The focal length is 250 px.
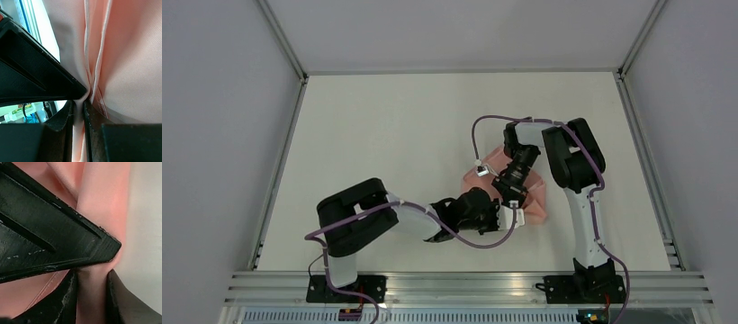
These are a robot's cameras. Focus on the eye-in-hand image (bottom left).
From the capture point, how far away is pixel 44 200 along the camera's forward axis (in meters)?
0.119

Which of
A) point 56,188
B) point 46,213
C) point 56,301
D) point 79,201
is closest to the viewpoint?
point 56,301

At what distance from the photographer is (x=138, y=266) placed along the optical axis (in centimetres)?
15.1

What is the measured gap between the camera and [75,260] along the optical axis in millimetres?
127

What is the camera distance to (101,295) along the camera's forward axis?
143mm

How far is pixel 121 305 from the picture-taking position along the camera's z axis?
9.4 cm

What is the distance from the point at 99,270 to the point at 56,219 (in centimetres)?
4.0

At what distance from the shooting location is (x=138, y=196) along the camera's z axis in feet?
0.512

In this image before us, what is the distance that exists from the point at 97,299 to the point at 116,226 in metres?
0.044

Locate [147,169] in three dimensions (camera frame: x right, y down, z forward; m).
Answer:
(0.042, -0.046, 0.156)

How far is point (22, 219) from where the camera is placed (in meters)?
0.117

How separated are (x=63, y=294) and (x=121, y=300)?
0.082 ft

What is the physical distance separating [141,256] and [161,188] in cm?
4.4

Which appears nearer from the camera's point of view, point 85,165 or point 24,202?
point 24,202

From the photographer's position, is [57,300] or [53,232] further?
[53,232]

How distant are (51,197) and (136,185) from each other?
65 millimetres

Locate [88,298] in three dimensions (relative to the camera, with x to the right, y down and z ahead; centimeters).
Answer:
(0.5, 3.2, 14.4)

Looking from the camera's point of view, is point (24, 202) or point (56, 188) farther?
point (56, 188)

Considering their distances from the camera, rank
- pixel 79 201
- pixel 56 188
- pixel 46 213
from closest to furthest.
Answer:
1. pixel 46 213
2. pixel 79 201
3. pixel 56 188

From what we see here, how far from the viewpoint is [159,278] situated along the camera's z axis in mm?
146

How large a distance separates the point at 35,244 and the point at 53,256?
0.011m

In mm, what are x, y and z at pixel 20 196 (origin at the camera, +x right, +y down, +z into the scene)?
(-28, -21, 115)

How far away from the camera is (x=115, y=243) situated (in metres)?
0.131
